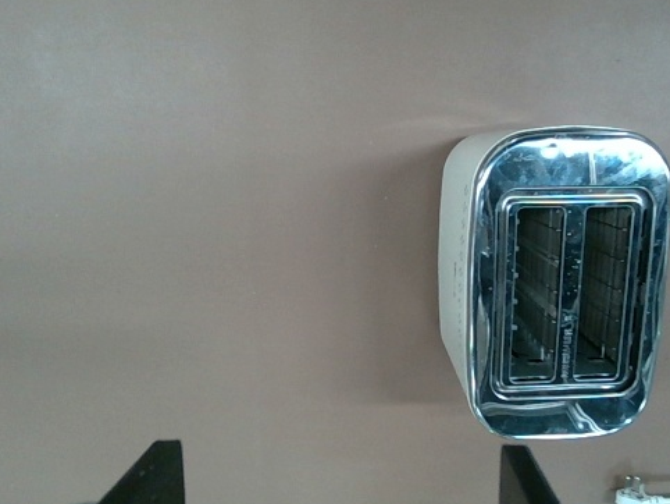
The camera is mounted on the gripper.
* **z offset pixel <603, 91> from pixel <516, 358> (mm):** 102
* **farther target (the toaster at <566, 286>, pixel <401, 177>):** pixel <401, 177>
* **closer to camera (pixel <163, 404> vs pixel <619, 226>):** pixel <619, 226>
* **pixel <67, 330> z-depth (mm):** 608
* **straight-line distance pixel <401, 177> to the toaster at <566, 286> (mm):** 221
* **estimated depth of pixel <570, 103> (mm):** 537
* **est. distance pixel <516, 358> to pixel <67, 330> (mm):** 474
